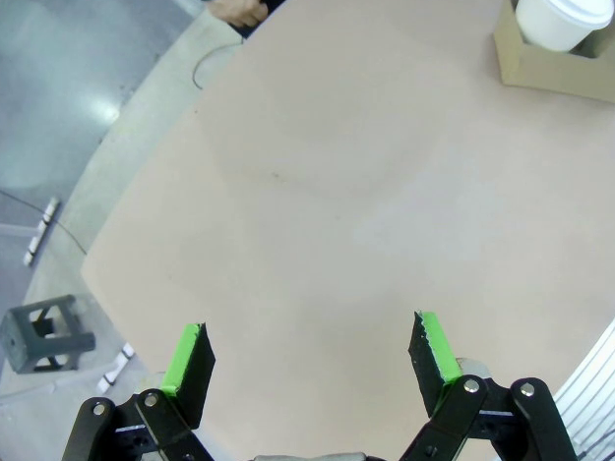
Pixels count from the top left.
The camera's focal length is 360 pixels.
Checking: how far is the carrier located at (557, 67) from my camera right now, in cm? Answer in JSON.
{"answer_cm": 28.8}

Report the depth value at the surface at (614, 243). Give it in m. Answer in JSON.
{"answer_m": 0.315}

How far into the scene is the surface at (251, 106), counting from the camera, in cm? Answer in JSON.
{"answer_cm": 43.8}

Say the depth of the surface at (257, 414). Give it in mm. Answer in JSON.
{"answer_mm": 407}

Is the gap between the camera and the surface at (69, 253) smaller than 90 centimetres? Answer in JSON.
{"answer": false}

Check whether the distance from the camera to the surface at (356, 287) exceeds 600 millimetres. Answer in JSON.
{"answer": false}

